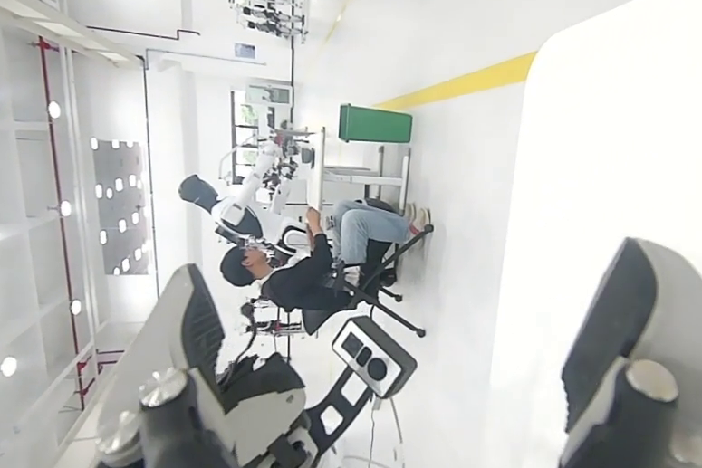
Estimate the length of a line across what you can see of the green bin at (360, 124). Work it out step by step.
Physical size ≈ 49.6 cm
Edge pixels: (339, 122), (411, 127)
Apparent size = √((411 − 339)² + (127 − 122)²) = 72 px
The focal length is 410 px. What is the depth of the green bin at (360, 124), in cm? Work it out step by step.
Distance = focal length × physical size ÷ apparent size = 410 × 49.6 ÷ 72 = 282.4 cm
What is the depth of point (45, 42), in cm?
579.8
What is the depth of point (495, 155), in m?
1.792
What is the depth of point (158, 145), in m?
6.398
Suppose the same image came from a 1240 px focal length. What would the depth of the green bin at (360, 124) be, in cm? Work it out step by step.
Distance = focal length × physical size ÷ apparent size = 1240 × 49.6 ÷ 72 = 854.2 cm
